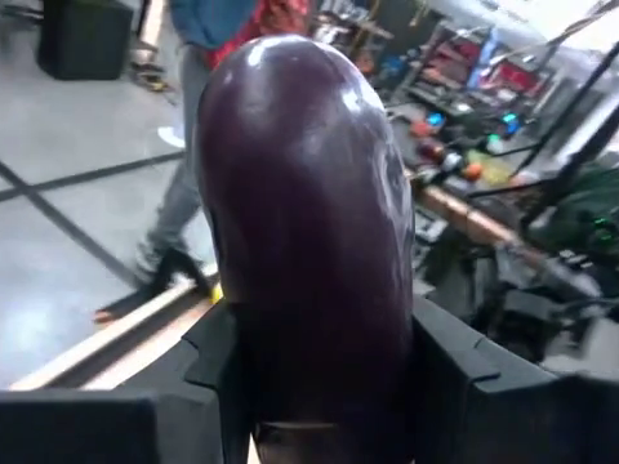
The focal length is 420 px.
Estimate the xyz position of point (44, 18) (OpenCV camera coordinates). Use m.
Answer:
(-1.811, -1.459, 2.730)

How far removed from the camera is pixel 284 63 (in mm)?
70

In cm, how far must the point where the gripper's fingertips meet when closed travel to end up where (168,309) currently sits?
48.6

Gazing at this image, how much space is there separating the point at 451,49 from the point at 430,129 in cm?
119.8

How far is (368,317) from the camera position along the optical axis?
7.4 cm

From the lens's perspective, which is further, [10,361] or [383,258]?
[10,361]

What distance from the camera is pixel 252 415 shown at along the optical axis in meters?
0.083

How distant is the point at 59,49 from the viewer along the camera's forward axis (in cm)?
276.6

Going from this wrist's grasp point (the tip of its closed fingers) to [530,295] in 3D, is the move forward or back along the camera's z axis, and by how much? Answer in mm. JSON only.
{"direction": "forward", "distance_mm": 360}

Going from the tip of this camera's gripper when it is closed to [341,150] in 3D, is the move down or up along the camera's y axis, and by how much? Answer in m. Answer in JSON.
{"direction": "up", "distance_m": 0.033}

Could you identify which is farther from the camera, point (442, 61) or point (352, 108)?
point (442, 61)

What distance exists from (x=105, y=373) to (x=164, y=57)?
4.293 metres

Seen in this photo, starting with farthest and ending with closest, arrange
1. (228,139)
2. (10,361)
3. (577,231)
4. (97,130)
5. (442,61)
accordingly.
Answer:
1. (442,61)
2. (97,130)
3. (577,231)
4. (10,361)
5. (228,139)

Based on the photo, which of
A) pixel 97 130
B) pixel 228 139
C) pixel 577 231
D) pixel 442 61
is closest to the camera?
pixel 228 139

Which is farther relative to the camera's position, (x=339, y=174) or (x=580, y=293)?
(x=580, y=293)

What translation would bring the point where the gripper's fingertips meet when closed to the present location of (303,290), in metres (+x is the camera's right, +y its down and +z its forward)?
(-0.004, -0.010, -0.037)

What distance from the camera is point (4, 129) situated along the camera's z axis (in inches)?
84.45

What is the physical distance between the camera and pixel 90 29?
2.872 meters

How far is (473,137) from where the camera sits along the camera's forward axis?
160.0cm

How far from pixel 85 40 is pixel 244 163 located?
350.8cm

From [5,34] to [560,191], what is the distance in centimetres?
384.0

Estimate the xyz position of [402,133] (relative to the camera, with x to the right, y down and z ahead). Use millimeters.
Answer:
(474, -504, 2174)

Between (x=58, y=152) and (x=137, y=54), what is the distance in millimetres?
2069

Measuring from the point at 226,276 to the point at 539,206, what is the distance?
1817 mm

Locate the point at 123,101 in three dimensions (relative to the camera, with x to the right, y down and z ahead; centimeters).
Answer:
(-140.5, -98.6, 306.1)

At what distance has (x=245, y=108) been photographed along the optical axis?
6.7cm

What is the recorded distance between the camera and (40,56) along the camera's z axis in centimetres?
286.6
